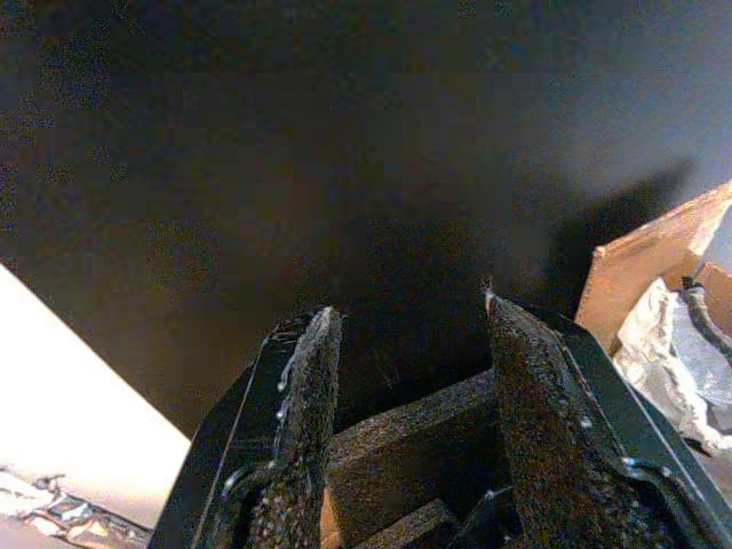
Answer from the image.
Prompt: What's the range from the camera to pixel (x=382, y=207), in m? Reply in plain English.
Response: It's roughly 0.228 m from the lens.

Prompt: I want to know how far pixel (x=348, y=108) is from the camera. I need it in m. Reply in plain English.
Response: Somewhere near 0.188 m.

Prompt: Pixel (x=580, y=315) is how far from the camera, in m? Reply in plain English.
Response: The depth is 0.341 m.

